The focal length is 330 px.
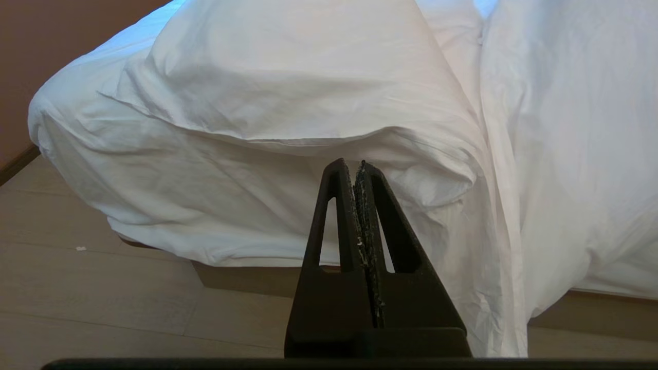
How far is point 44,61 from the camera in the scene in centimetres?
130.3

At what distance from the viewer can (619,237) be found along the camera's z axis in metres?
0.349

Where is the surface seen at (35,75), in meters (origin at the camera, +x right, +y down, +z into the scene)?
(-1.138, -0.425, 1.270)

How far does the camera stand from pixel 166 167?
1.725 feet

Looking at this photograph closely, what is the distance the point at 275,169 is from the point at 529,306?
0.358 meters

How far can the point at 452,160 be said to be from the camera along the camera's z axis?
0.258 meters

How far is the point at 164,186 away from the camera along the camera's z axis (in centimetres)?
55.7

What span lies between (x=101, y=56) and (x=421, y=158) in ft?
1.961

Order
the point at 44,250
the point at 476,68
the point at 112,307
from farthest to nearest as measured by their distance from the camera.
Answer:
the point at 44,250
the point at 112,307
the point at 476,68

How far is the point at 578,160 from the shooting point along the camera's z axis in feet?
1.175

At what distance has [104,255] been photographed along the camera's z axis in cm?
95.8

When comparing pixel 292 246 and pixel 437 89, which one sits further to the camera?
pixel 292 246

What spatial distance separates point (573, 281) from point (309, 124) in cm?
34.6

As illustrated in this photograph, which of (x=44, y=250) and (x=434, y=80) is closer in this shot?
(x=434, y=80)

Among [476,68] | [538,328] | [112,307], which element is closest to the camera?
[476,68]

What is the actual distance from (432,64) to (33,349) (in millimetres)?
1050

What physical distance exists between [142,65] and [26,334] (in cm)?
77.9

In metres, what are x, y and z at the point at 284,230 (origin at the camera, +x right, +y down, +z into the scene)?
(-0.075, 0.075, 0.554)

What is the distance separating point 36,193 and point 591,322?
1632mm

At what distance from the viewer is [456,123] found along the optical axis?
0.273 metres

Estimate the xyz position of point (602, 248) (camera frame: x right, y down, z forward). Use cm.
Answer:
(29.6, 6.9, 35.2)

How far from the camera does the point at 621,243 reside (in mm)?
352

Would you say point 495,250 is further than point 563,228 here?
No
